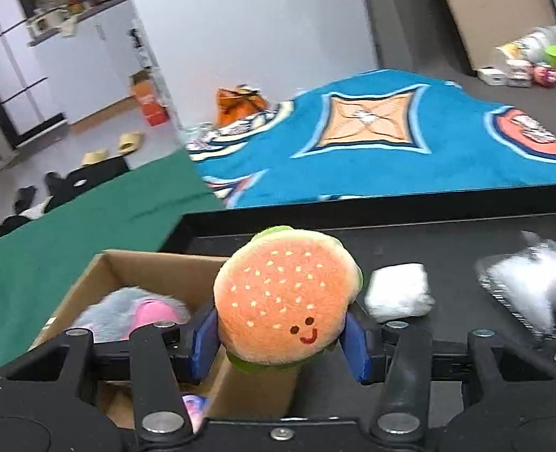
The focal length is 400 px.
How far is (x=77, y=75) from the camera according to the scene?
2.340 meters

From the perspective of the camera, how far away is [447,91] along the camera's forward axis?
55.2cm

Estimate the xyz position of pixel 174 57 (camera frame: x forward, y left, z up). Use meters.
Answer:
(1.434, 0.408, 0.654)

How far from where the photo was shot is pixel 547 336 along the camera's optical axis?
0.698 ft

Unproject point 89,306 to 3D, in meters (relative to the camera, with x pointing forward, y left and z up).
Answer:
(0.262, 0.135, -0.058)

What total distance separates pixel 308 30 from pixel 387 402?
166.3cm

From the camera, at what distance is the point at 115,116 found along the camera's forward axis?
2.514m

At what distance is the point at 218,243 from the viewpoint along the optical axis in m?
0.431

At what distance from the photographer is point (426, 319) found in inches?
11.21

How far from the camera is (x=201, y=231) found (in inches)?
17.58

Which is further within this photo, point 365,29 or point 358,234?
point 365,29

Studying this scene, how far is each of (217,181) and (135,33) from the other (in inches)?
56.66

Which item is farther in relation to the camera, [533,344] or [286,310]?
[533,344]

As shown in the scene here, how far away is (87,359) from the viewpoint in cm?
8.0

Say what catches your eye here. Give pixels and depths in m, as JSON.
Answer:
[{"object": "white soft wad", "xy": [397, 290], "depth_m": 0.280}, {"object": "burger plush", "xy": [286, 302], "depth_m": 0.120}, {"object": "grey plush", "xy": [130, 313], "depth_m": 0.249}]

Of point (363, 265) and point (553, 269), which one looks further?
point (363, 265)

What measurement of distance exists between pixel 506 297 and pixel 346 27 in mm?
1579

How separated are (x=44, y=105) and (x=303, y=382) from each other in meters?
3.333
